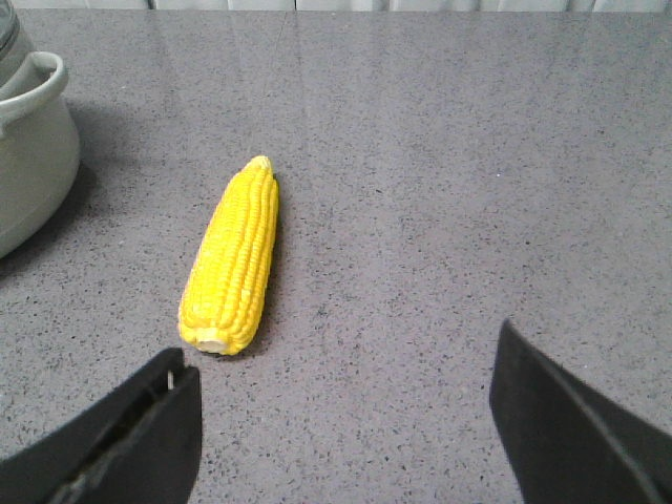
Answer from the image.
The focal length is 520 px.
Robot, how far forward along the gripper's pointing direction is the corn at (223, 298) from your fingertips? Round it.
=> 18 cm.
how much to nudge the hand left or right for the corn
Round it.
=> 7 cm to the left.
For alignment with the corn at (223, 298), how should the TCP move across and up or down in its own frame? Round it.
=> 7 cm to the left and 7 cm down.
